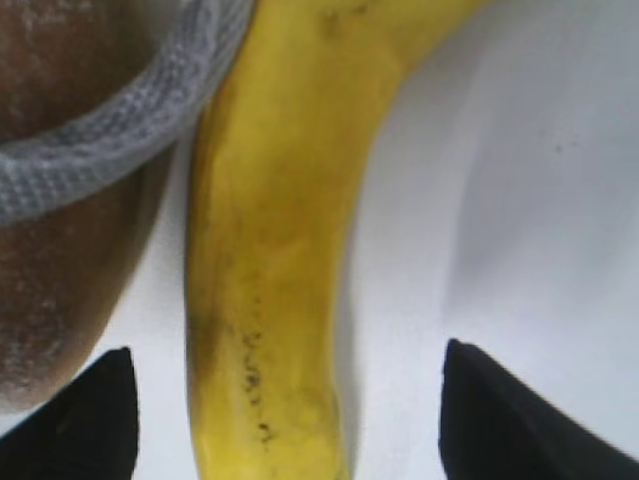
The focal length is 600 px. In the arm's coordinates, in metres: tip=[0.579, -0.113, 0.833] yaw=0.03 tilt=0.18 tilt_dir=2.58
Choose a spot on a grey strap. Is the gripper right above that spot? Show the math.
Grey strap: pixel (72, 156)
Spot straight below the gripper: (288, 379)
Gap right in the image ≈ -0.024 m
Gap up in the image ≈ 0.051 m
Image right, in the arm's axes = (cos(yaw), sin(yaw)) = (cos(0.03), sin(0.03)) = (1.000, 0.030)
Image up, in the arm's axes = (-sin(yaw), cos(yaw)) = (-0.030, 1.000)
Move = gap right * image right + gap up * image up = -0.024 * (1.000, 0.030) + 0.051 * (-0.030, 1.000) = (-0.026, 0.050) m
New position = tip + move = (0.579, -0.113) + (-0.026, 0.050) = (0.553, -0.063) m
Distance to move = sqrt((-0.026)^2 + 0.050^2) = 0.056 m
Lined up (within 0.02 m)? 0.056 >= 0.02, so no
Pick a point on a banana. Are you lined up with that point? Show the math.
Banana: pixel (267, 297)
Spot straight below the gripper: (288, 379)
Gap right in the image ≈ -0.004 m
Gap up in the image ≈ 0.018 m
Image right, in the arm's axes = (cos(yaw), sin(yaw)) = (cos(0.03), sin(0.03)) = (1.000, 0.030)
Image up, in the arm's axes = (-sin(yaw), cos(yaw)) = (-0.030, 1.000)
Move = gap right * image right + gap up * image up = -0.004 * (1.000, 0.030) + 0.018 * (-0.030, 1.000) = (-0.005, 0.018) m
New position = tip + move = (0.579, -0.113) + (-0.005, 0.018) = (0.574, -0.095) m
Distance to move = sqrt((-0.005)^2 + 0.018^2) = 0.019 m
Lined up (within 0.02 m)? 0.019 < 0.02, so yes
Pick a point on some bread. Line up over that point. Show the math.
Bread: pixel (11, 261)
Spot straight below the gripper: (288, 379)
Gap right in the image ≈ -0.043 m
Gap up in the image ≈ 0.031 m
Image right, in the arm's axes = (cos(yaw), sin(yaw)) = (cos(0.03), sin(0.03)) = (1.000, 0.030)
Image up, in the arm's axes = (-sin(yaw), cos(yaw)) = (-0.030, 1.000)
Move = gap right * image right + gap up * image up = -0.043 * (1.000, 0.030) + 0.031 * (-0.030, 1.000) = (-0.044, 0.030) m
New position = tip + move = (0.579, -0.113) + (-0.044, 0.030) = (0.535, -0.083) m
Distance to move = sqrt((-0.044)^2 + 0.030^2) = 0.053 m
Lined up already (within 0.02 m)? 0.053 >= 0.02, so no
